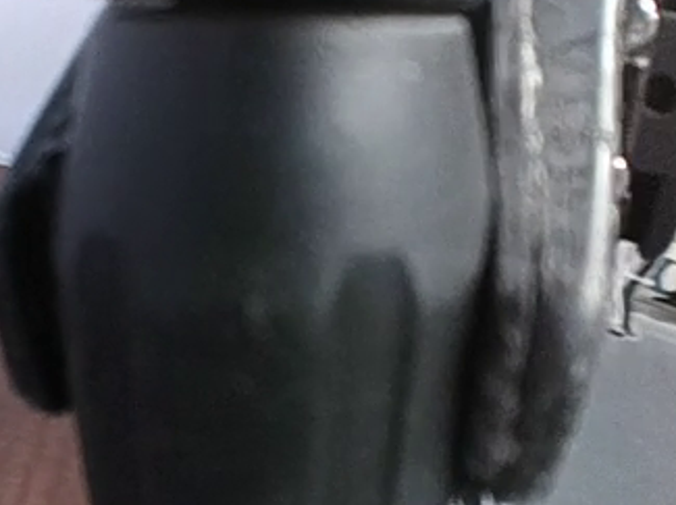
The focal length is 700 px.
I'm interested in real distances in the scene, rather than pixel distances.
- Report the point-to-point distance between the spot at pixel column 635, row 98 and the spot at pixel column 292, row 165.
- Taking depth into account, the spot at pixel column 635, row 98 and the spot at pixel column 292, row 165 are 8.9 cm apart.
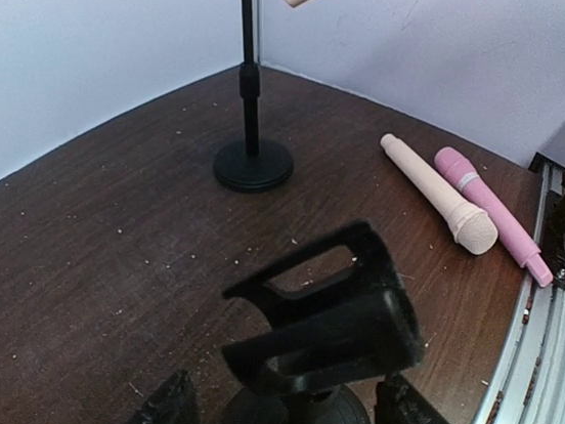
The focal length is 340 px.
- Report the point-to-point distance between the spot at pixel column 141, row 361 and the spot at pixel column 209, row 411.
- Taking depth into account, the spot at pixel column 141, row 361 and the spot at pixel column 209, row 411 are 7.6 cm apart.
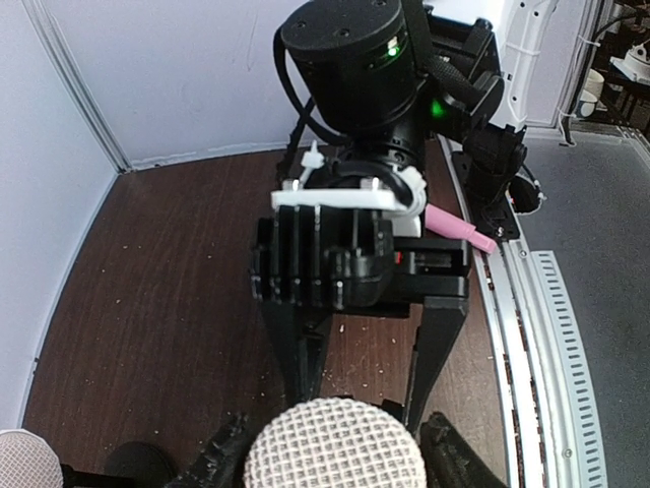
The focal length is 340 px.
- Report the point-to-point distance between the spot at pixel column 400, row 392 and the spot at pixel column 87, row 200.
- Taking depth into account, the spot at pixel column 400, row 392 and the spot at pixel column 87, row 200 are 71.2 cm apart.
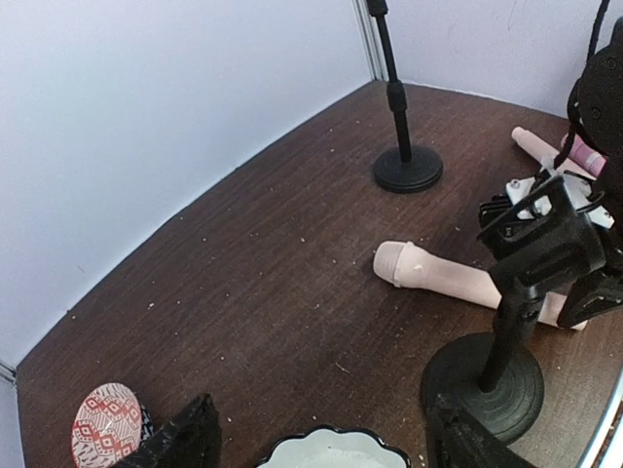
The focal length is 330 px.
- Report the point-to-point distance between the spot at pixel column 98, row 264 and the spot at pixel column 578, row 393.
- Taking depth into account, the spot at pixel column 98, row 264 and the spot at pixel column 578, row 393 are 76.2 cm apart.
